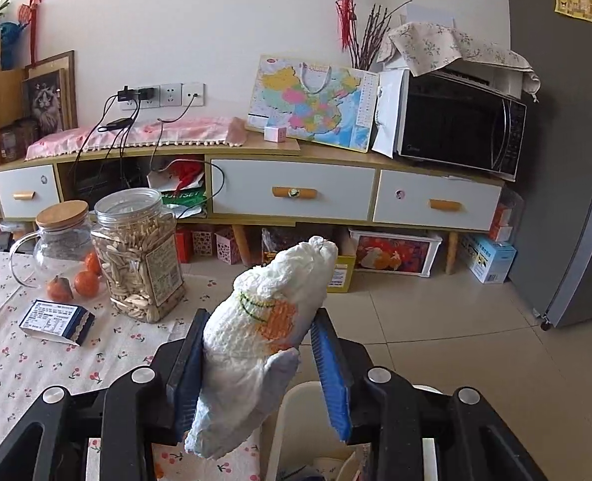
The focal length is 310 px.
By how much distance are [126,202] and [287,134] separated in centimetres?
74.2

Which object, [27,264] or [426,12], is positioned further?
[426,12]

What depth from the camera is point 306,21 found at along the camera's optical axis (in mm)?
859

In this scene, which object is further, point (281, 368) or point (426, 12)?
point (426, 12)

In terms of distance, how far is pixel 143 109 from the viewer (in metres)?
0.975

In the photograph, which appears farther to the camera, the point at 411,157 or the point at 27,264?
the point at 411,157

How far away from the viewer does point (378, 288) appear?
98.0 cm

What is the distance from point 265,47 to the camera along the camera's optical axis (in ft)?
2.980

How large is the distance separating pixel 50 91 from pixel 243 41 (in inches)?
32.59

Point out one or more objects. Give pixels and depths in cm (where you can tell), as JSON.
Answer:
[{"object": "low cabinet", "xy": [294, 191], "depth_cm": 86.5}, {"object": "small blue-and-white box", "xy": [57, 321], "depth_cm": 29.4}, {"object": "white trash bin", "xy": [279, 455]}]

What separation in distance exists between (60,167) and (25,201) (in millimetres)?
243

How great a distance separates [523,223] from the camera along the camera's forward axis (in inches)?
37.22

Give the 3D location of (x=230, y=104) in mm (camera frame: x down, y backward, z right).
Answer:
(-484, -999, -223)

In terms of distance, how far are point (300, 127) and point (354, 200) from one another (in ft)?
0.993

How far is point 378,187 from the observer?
0.874 m

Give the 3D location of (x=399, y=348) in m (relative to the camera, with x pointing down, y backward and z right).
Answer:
(0.285, -0.753, 0.281)

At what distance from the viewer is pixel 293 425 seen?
362mm

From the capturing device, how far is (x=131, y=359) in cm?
29.2
